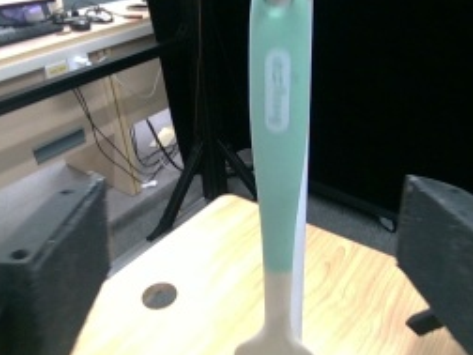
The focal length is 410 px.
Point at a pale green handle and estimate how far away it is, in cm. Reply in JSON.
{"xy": [280, 61], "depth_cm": 11.7}
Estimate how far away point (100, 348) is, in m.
0.499
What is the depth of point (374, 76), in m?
1.293
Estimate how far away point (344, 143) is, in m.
1.505
